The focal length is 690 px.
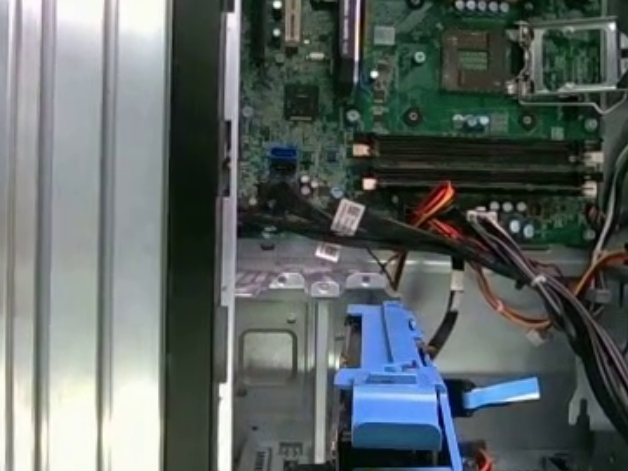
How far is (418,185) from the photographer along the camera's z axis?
42.3cm

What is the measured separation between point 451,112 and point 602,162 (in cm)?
11.0

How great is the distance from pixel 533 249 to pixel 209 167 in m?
0.256

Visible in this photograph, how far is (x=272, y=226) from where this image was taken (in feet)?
1.302

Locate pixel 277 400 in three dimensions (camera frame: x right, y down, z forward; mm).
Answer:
(-23, 107, 451)

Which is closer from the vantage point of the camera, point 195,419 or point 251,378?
point 195,419

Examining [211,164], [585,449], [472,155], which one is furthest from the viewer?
[585,449]

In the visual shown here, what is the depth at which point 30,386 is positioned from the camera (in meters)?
0.449

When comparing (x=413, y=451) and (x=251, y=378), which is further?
(x=251, y=378)

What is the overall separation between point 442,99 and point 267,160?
11.9 centimetres

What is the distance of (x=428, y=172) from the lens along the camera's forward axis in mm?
429

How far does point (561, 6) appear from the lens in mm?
437

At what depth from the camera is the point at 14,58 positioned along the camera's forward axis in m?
0.446

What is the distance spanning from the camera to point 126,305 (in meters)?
0.449

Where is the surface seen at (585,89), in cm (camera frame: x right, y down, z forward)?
(17.0, -9.1, 42.1)

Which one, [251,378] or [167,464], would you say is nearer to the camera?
[167,464]

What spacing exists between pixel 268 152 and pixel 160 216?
8.2 centimetres

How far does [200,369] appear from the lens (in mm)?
280

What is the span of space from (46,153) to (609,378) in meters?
0.359

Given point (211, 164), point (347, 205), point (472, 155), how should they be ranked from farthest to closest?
point (472, 155) → point (347, 205) → point (211, 164)

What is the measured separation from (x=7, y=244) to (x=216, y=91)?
0.789 ft

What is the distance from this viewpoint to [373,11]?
43.4 centimetres

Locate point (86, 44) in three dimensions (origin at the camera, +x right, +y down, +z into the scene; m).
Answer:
(-0.146, -0.123, 0.447)
